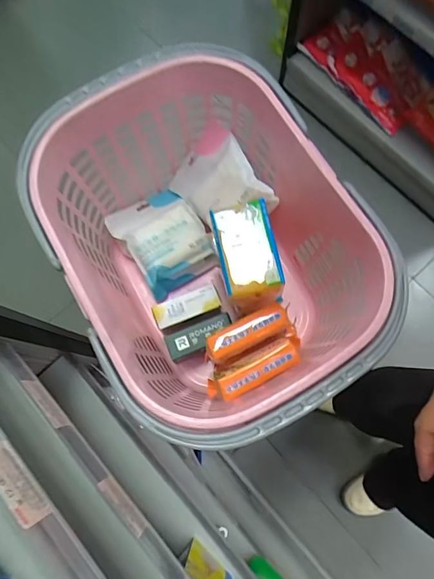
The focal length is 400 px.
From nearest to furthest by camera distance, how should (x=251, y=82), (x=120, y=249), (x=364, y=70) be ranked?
1. (x=251, y=82)
2. (x=120, y=249)
3. (x=364, y=70)

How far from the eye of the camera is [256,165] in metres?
0.561

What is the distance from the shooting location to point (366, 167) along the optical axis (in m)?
1.156

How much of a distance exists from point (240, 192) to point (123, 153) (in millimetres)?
169

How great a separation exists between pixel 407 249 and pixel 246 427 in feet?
3.240

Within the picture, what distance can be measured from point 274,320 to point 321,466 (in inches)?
26.69

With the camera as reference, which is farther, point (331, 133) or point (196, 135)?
point (331, 133)

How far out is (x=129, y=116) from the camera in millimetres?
494

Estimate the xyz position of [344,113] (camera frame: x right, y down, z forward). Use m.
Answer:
(0.363, -0.503, 1.138)

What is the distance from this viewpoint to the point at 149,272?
0.588m

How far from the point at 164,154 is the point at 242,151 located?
11.8 centimetres

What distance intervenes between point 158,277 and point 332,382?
31.0 centimetres

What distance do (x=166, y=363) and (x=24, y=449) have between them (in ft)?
0.809

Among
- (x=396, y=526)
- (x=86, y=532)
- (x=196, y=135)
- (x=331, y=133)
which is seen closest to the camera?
(x=86, y=532)

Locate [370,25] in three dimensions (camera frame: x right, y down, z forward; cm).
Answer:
(43.4, -74.5, 112.6)

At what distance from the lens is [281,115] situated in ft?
1.465

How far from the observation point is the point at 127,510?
0.347 m

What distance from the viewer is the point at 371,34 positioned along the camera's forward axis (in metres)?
1.127

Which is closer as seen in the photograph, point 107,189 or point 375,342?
point 375,342

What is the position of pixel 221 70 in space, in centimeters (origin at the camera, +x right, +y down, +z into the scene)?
(0.6, -25.3, 46.2)

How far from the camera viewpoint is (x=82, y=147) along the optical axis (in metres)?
0.491

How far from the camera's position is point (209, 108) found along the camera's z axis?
0.515 metres

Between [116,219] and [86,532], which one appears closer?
[86,532]
